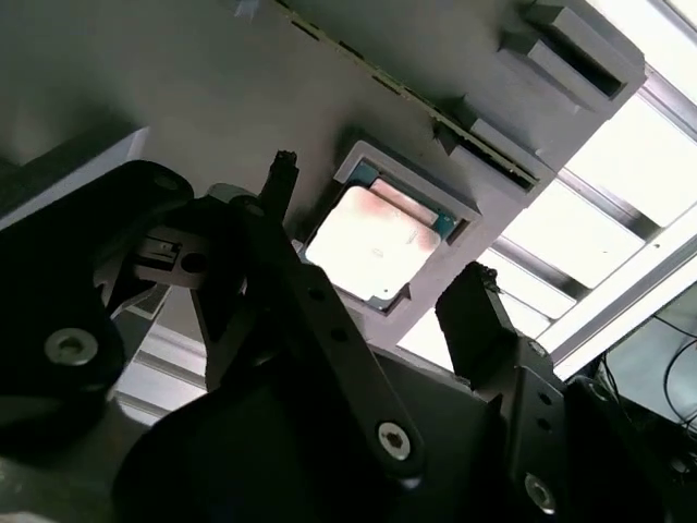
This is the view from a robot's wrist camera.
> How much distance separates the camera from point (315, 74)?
150 mm.
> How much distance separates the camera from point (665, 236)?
189 mm.
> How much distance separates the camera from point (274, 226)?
107 mm.
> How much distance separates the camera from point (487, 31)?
141 mm.
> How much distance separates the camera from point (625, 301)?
209 mm.
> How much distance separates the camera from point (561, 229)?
188 mm.
